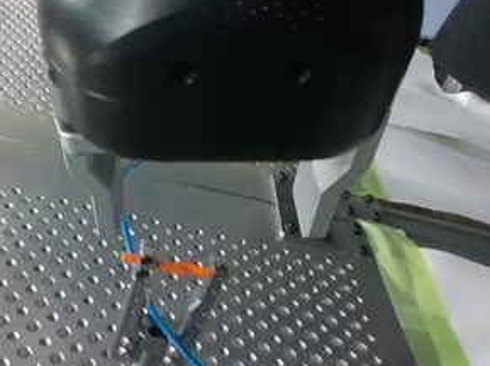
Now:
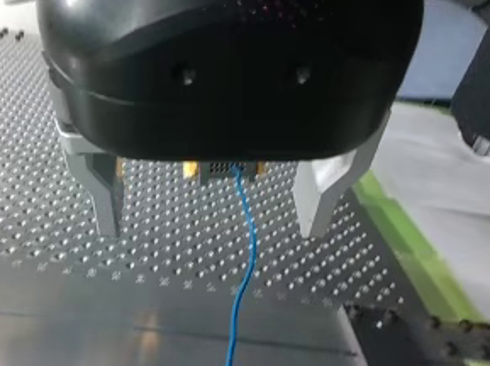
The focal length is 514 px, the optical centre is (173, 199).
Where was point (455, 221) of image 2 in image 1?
[396, 133]
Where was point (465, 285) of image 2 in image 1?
[384, 176]
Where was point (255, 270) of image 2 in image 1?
hidden
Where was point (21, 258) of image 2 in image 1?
[26, 108]
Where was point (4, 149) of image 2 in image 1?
[17, 30]
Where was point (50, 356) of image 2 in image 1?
[43, 171]
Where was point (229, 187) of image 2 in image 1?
hidden
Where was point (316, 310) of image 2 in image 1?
[254, 174]
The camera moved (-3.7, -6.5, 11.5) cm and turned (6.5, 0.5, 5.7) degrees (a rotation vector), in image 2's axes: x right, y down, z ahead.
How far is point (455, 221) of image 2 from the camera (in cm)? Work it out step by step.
In image 1: (396, 133)
Lens distortion: small
Without the rotation = (396, 133) rotated by (-6.5, -0.5, -5.7) degrees = (384, 170)
Disparity in x = 384 - 455 = -71 px
Pixels from centre = 384 - 173 = 211 px
Depth = (focal length · move right - pixels from centre · move ahead) / disparity = (514 · (-3.7) - 211 · 11.5) / (-71) = (-1901.8 - 2426.5) / (-71) = -4328.3 / (-71) = 61.0 cm
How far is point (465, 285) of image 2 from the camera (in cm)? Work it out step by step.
In image 1: (384, 176)
Lens distortion: small
Without the rotation = (384, 176) rotated by (-6.5, -0.5, -5.7) degrees = (378, 214)
Disparity in x = 378 - 465 = -87 px
Pixels from centre = 378 - 173 = 205 px
Depth = (focal length · move right - pixels from centre · move ahead) / disparity = (514 · (-3.7) - 205 · 11.5) / (-87) = (-1901.8 - 2357.5) / (-87) = -4259.3 / (-87) = 49.0 cm
